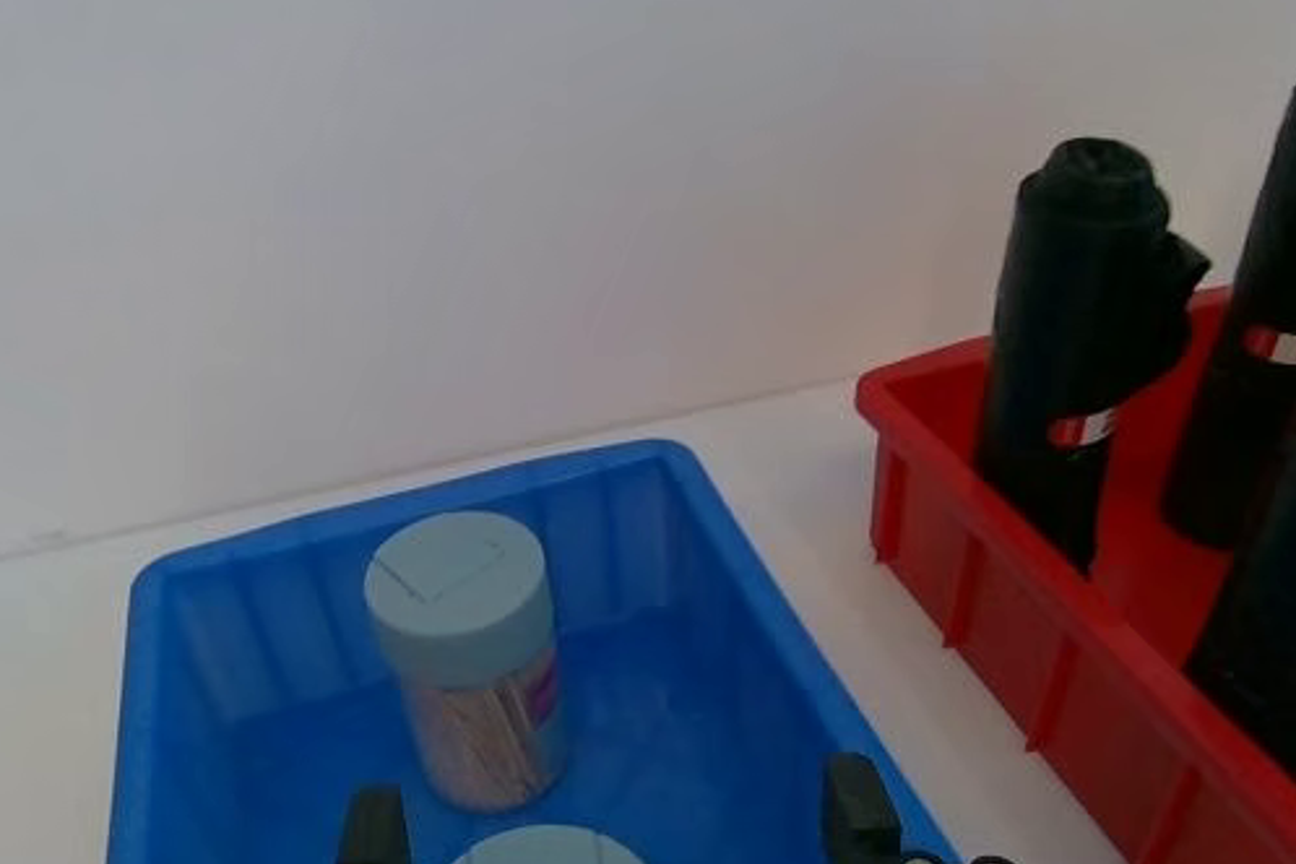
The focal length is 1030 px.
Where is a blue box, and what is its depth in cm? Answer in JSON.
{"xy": [703, 701], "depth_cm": 32.8}
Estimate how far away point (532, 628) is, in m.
0.27
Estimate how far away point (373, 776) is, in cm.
31.9
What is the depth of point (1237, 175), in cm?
47.7
